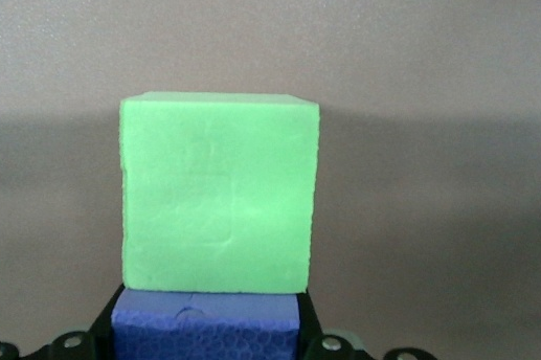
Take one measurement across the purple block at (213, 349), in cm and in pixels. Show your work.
True size ~ 5.4 cm
Opposite edges: (114, 349), (296, 349)
Size in the image = 296 - 114 = 182 px
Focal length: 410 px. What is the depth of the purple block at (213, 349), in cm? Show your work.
Depth = focal length * true size / size in the image = 410 * 5.4 / 182 = 12.2 cm
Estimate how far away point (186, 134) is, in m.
0.12
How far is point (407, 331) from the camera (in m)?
0.20
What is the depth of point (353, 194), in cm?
18.4
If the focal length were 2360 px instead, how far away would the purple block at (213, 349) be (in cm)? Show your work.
Depth = focal length * true size / size in the image = 2360 * 5.4 / 182 = 70.0 cm
